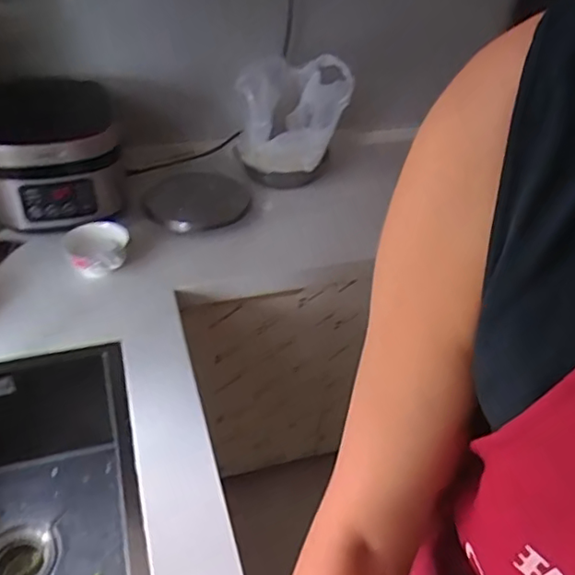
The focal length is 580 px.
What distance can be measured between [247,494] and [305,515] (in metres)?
0.20

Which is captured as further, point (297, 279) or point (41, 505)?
point (297, 279)

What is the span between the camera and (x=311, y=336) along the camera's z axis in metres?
1.30

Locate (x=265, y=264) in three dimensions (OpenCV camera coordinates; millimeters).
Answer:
(-43, -45, 1149)

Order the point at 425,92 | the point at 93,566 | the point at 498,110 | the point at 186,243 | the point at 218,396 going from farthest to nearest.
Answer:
the point at 425,92
the point at 218,396
the point at 186,243
the point at 93,566
the point at 498,110

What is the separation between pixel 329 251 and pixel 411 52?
0.58 m

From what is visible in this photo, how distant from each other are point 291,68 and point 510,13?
2.026ft

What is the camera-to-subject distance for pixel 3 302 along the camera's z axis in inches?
37.63

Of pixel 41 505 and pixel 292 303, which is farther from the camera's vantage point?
pixel 292 303

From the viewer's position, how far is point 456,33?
1.44 metres

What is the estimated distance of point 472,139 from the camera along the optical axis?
0.22 m

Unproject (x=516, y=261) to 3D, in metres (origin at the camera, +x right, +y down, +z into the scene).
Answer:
(0.087, -0.010, 0.219)

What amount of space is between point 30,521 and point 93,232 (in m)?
0.51

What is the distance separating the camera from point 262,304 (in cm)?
116.1

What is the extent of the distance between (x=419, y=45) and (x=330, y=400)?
0.91 metres

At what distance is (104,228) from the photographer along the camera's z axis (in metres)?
1.10

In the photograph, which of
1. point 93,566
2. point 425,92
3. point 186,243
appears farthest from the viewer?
point 425,92

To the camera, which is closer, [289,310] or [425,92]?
[289,310]

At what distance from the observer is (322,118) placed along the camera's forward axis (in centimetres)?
120.7

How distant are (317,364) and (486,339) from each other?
3.746ft

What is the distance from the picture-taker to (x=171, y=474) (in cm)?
71.5

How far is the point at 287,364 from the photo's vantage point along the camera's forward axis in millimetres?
1333

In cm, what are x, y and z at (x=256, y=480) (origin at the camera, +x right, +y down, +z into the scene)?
(-10.0, 62.3, 185.8)
